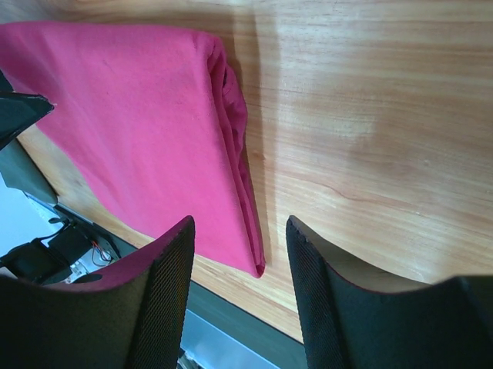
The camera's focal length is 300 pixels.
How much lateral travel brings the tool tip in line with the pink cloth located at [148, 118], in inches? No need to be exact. It comes to 2 inches to the left.
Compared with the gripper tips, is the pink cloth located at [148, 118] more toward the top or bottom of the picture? The pink cloth located at [148, 118] is closer to the top edge than the gripper tips.
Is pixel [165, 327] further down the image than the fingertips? Yes.
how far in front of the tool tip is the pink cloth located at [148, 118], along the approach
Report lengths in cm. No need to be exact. 7 centimeters from the fingertips.
